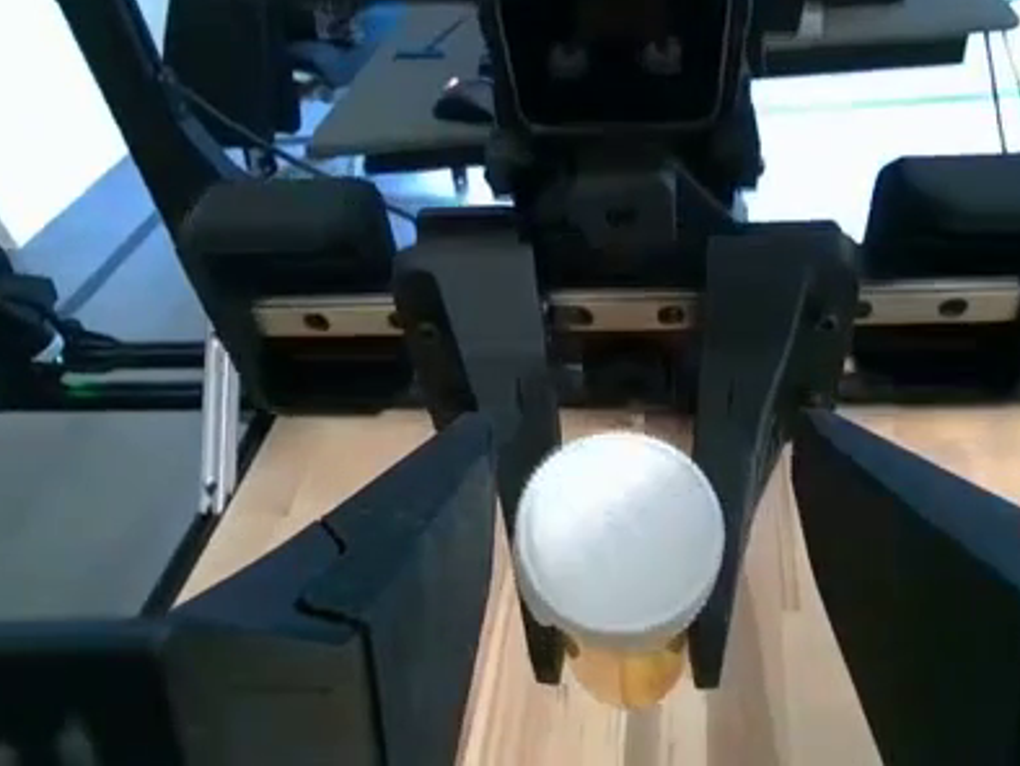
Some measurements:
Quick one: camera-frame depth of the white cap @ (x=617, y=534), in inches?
The camera is 4.2 inches from the white cap @ (x=617, y=534).
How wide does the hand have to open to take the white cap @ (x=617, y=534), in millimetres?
26 millimetres wide.
